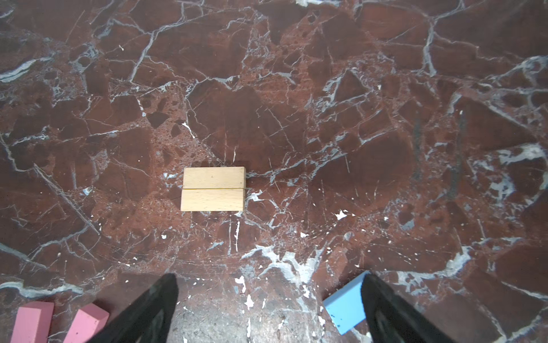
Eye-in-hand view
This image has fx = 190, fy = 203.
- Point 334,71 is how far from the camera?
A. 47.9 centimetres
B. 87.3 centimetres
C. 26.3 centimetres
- C.
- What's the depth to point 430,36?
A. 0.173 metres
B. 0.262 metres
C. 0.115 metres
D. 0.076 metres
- B.
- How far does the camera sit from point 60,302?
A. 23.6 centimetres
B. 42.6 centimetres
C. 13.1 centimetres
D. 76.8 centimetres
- A.
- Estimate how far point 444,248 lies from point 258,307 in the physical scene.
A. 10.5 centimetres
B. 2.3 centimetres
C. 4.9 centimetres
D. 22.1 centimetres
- D.
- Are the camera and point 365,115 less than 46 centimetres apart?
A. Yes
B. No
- A.
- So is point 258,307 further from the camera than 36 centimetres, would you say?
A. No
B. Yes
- A.
